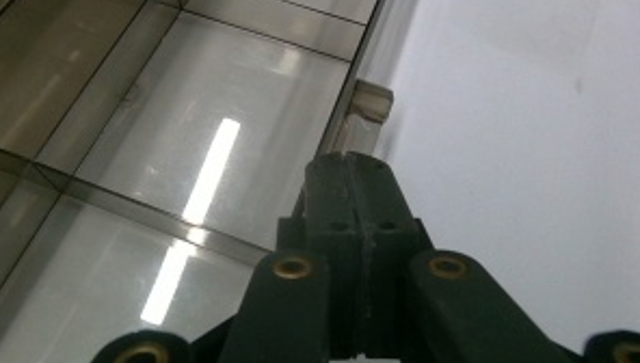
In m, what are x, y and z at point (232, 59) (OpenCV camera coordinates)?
(-0.029, -0.040, 0.149)

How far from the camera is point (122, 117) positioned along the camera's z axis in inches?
5.42

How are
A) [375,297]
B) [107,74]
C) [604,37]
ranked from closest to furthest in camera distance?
[375,297]
[107,74]
[604,37]

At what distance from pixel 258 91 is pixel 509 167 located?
7.8cm

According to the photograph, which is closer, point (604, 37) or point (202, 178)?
point (202, 178)

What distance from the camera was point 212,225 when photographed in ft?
0.414

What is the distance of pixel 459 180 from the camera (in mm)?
137

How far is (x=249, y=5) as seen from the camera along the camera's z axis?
6.28 inches

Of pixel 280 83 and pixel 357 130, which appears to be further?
pixel 280 83

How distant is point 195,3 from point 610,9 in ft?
0.484

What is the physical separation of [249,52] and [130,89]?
3.9 centimetres

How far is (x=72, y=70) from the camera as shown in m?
0.143

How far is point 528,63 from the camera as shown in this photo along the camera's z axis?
0.514 feet

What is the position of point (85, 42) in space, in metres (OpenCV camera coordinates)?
(-0.077, -0.046, 0.148)

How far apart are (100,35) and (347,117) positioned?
8.8cm

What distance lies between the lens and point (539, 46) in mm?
160

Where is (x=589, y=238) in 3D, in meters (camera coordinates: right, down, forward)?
(0.074, 0.016, 0.132)

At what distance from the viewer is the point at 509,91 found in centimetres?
15.1

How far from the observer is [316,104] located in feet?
0.474

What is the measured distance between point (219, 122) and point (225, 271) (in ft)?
0.148

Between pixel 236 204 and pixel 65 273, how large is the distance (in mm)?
47

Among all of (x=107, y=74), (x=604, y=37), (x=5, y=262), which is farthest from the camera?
(x=604, y=37)

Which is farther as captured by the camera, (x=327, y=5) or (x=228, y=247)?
(x=327, y=5)
